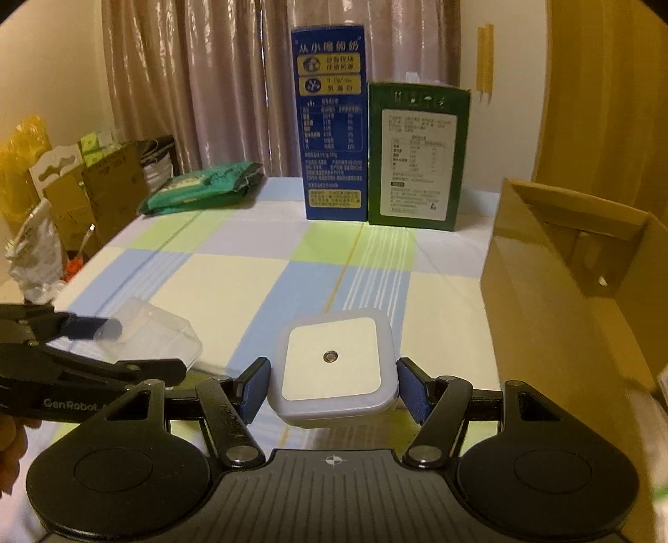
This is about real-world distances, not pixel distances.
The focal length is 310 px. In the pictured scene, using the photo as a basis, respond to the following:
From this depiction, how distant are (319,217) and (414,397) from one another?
37.4cm

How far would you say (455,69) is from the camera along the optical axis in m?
0.961

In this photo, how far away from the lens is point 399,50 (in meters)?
0.964

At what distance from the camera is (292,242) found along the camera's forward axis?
1.340 ft

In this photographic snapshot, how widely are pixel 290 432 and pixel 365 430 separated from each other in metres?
0.055

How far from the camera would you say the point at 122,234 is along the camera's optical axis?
0.467 metres

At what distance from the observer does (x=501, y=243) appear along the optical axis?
25.5cm

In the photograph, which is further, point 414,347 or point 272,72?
point 272,72

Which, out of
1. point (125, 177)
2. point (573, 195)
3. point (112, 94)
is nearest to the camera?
point (573, 195)

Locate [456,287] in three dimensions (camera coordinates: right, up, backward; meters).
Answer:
(0.136, 0.002, -0.325)

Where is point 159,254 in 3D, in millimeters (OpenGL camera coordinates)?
(-255, 51, -407)

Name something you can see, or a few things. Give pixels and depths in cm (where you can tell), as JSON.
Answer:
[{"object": "green carton", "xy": [418, 158], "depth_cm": 35.8}, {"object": "blue carton", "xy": [332, 125], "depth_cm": 35.9}, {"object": "white square night light", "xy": [334, 367], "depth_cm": 13.0}, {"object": "open cardboard box", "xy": [576, 284]}]

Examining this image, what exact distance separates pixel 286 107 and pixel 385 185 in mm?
1071

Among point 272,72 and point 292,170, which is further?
point 292,170

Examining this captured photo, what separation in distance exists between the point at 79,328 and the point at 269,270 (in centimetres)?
22.6

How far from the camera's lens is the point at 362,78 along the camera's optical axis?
1.024 ft

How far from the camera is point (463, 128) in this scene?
0.320m

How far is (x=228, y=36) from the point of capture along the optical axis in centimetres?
98.3
